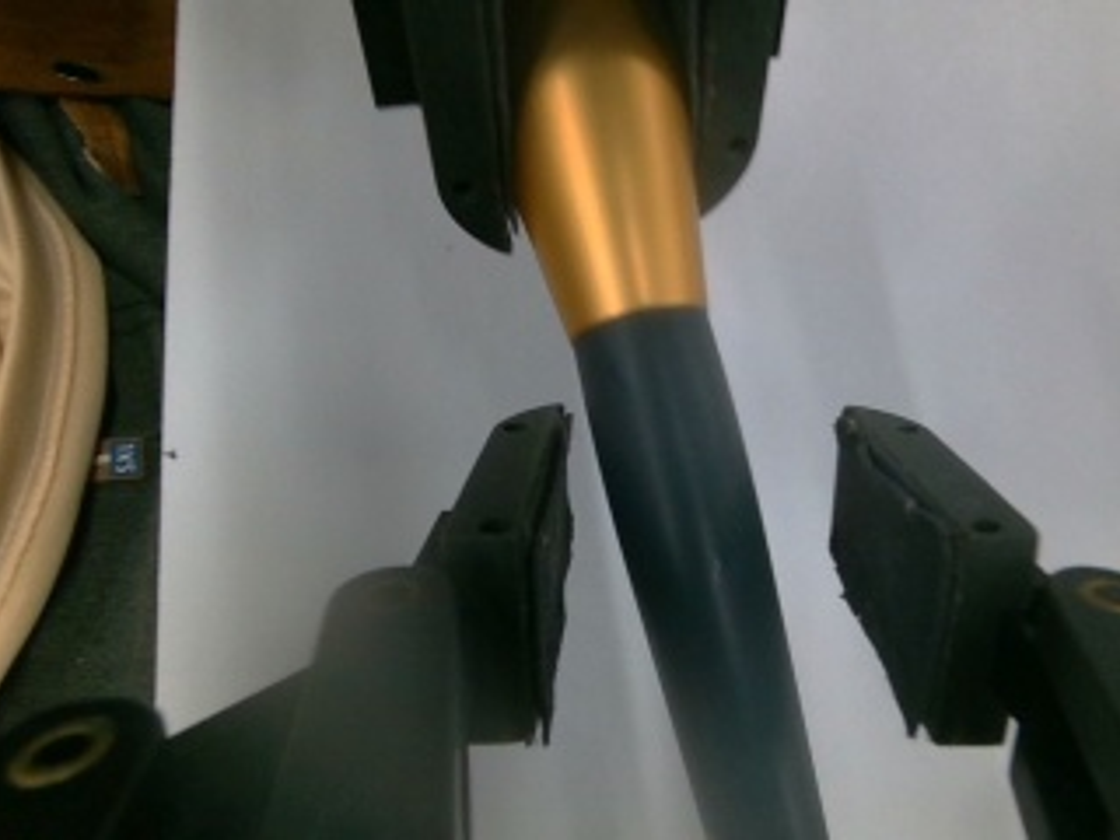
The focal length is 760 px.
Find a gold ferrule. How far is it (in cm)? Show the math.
Pixel: (603, 152)
Edge pixels: (517, 174), (691, 155)
Apparent size = sqrt((691 - 517)**2 + (174 - 155)**2) = 175 px
Physical size ~ 2.0 cm
Distance = focal length * physical size / apparent size = 760 * 2.0 / 175 = 8.7 cm
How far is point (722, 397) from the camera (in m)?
0.085
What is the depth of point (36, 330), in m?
0.225
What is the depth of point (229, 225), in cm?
17.7
